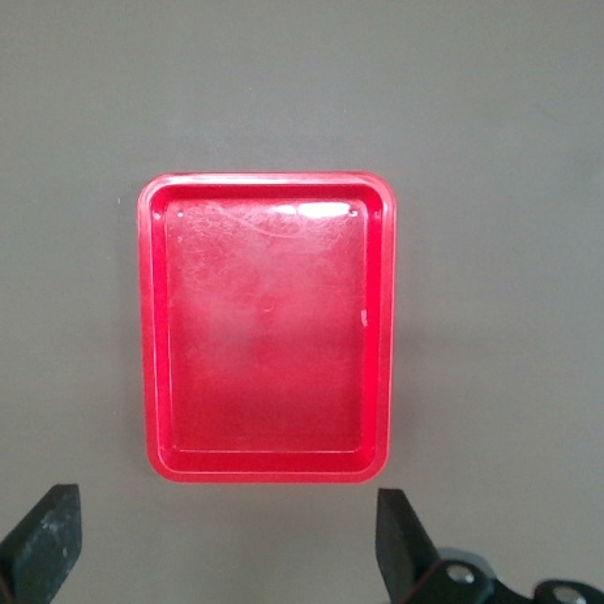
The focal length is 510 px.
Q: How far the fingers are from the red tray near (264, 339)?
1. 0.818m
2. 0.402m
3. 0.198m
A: 2
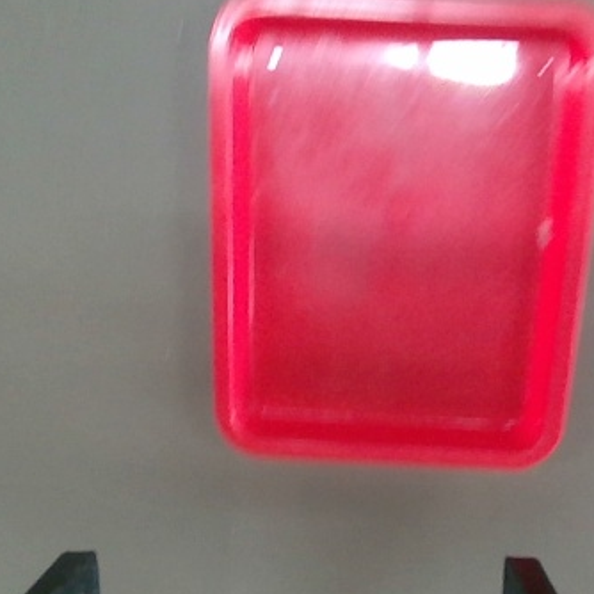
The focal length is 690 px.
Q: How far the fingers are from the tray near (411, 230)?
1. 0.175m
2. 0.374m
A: 2
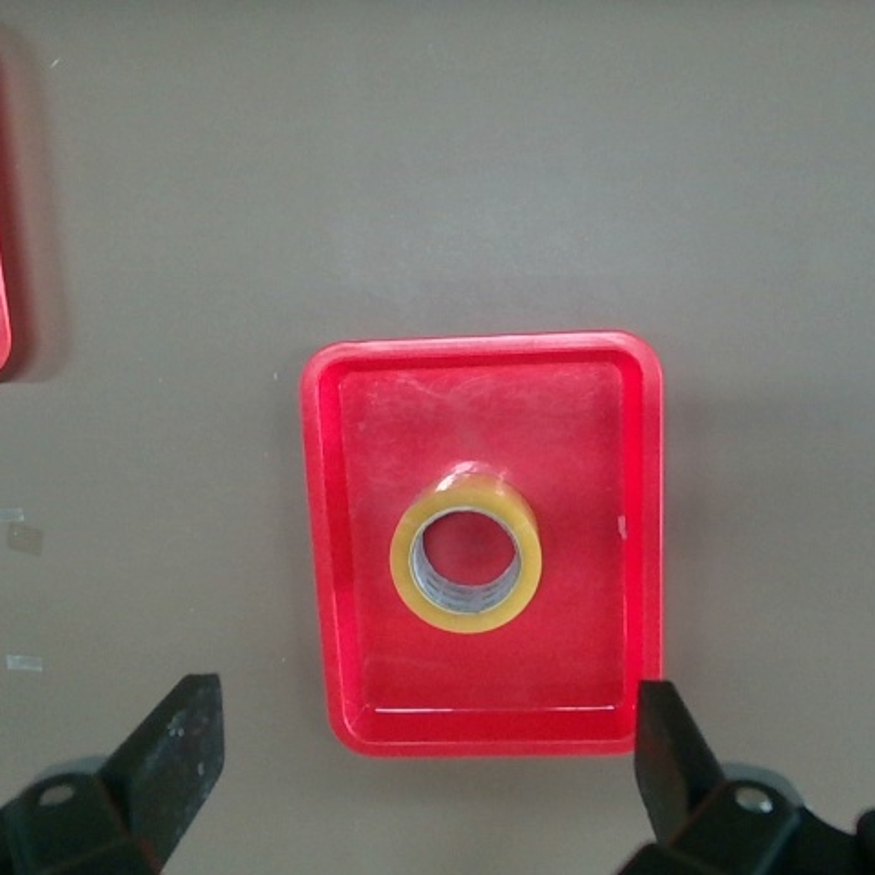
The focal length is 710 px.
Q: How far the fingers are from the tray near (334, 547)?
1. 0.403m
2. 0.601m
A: 1
